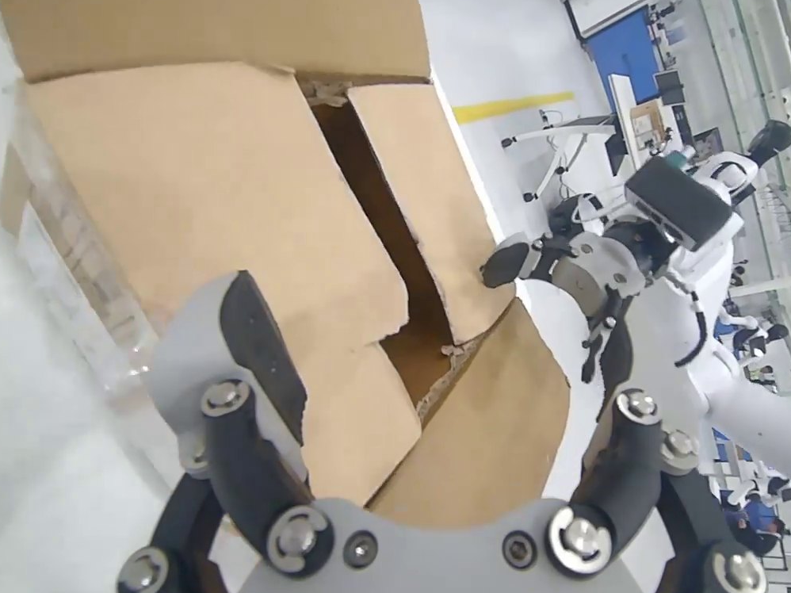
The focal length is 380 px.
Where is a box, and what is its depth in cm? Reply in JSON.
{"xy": [227, 98], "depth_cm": 18.4}
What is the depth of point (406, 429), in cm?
23.4
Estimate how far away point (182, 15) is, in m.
0.17
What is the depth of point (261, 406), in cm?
8.3
